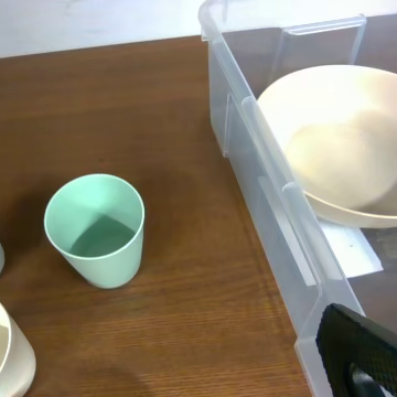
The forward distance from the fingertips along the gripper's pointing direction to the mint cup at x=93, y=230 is 8.7 inches.
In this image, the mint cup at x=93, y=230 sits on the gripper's left.
